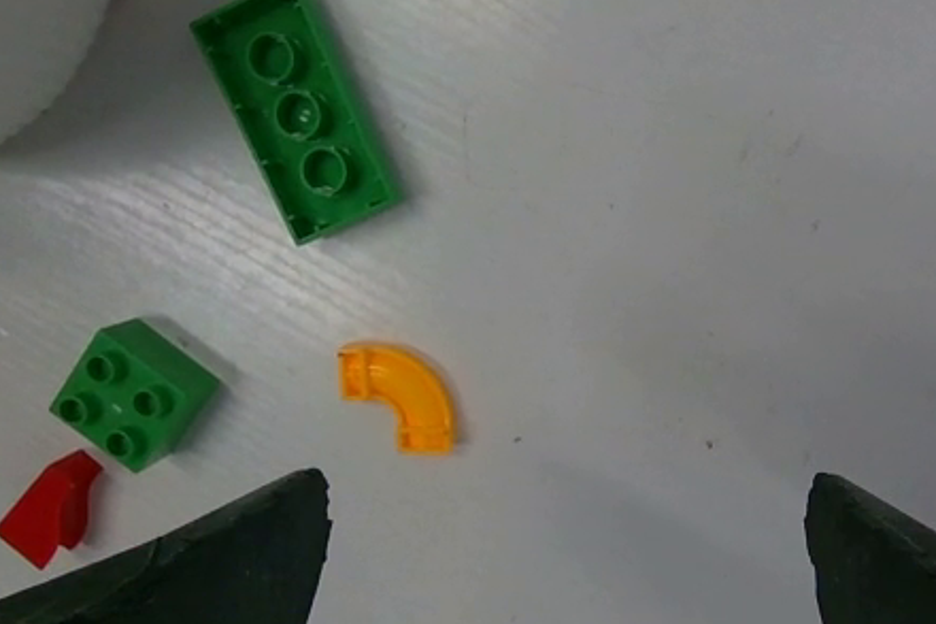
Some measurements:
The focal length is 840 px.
**Question:** Suppose the long green brick located at 296,107 is dragged straight away from the small green brick located at 137,395. Which way does it move in the camera's view, right or left?
**Answer:** Right

**Question:** Which is horizontally closer to the image's right edge, the small green brick located at 137,395 or the long green brick located at 296,107?
**Answer:** The long green brick

